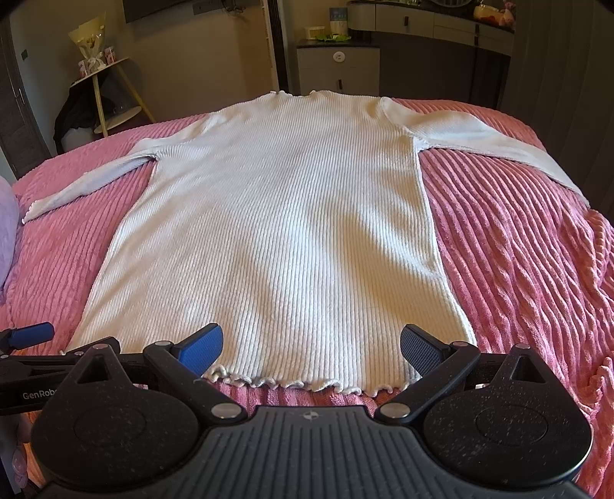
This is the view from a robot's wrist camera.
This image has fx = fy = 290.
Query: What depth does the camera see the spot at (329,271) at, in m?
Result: Around 0.267 metres
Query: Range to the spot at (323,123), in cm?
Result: Around 43.8 centimetres
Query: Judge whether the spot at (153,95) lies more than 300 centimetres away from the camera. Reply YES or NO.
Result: NO
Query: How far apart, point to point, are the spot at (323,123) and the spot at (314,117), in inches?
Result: Around 1.2 inches
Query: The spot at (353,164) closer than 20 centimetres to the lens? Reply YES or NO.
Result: NO
